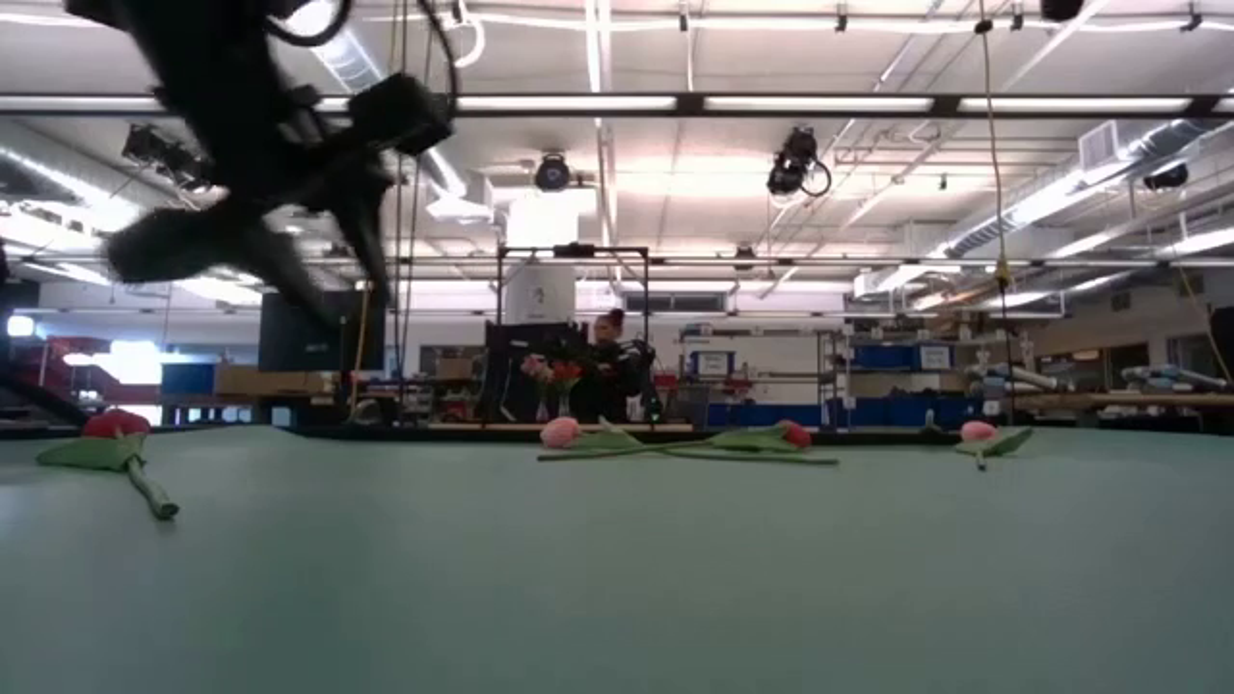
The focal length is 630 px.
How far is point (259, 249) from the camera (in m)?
0.33
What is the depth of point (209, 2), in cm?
31.2
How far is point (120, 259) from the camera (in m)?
0.32
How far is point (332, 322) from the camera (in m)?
0.35
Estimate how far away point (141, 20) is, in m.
0.31
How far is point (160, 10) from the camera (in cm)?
30.5
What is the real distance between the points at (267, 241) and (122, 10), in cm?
12.6
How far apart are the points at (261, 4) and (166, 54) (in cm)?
5.3
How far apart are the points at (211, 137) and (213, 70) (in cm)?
3.2
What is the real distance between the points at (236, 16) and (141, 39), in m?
0.04
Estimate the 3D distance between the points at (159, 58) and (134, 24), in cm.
2.0
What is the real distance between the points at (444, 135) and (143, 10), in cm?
14.9
